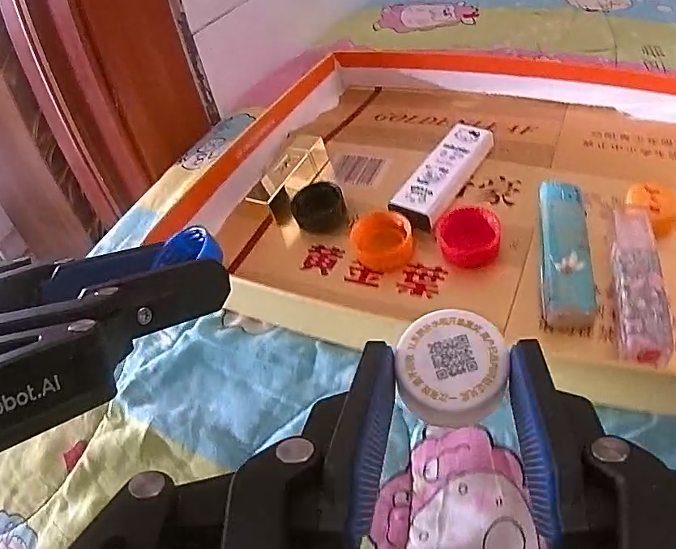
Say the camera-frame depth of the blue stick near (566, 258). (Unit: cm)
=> 20.3
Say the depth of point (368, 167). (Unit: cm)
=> 29.9
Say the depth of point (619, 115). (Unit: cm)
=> 28.6
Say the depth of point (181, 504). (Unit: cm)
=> 7.6
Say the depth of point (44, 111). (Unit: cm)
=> 39.1
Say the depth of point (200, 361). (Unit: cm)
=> 23.5
